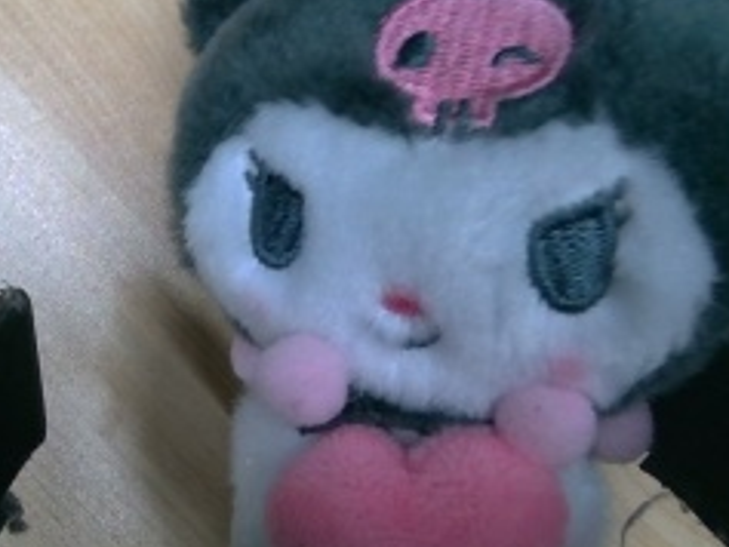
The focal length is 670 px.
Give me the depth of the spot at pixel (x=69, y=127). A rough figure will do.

about 11 cm

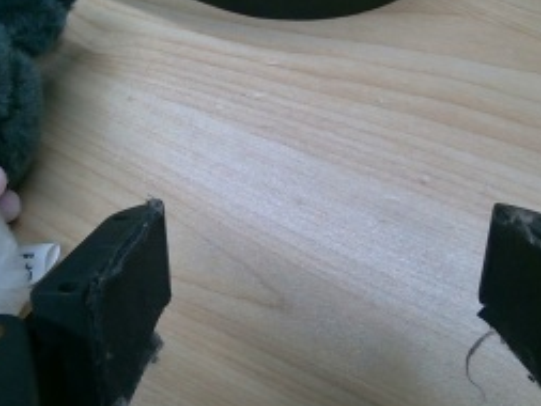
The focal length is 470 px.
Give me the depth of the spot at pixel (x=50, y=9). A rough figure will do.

about 15 cm

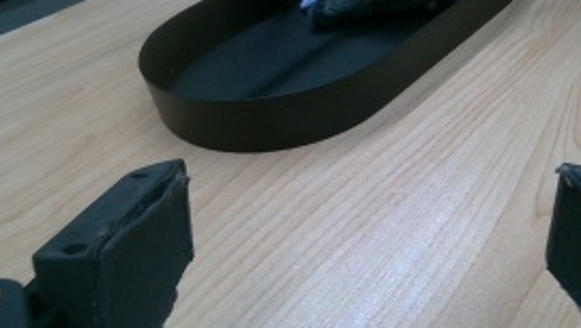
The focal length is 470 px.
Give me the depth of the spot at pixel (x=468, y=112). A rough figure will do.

about 23 cm

